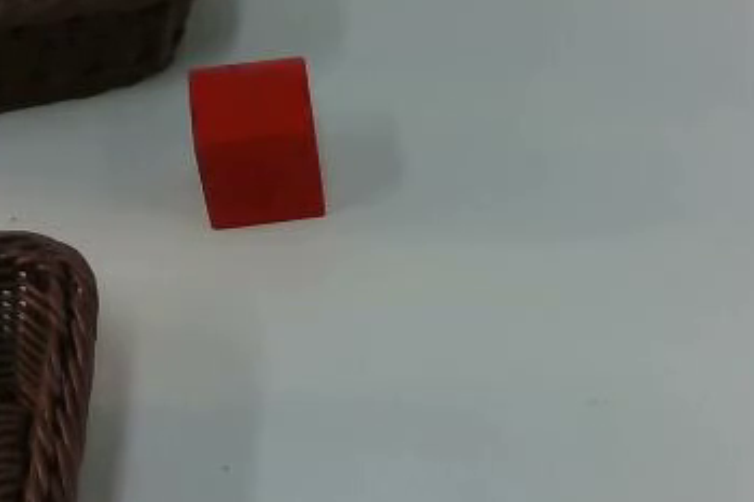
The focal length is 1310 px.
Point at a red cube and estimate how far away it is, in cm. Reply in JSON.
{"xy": [250, 108], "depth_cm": 53.4}
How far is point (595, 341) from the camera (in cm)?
50.7
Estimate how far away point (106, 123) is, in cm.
60.7
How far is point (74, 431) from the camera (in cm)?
41.7
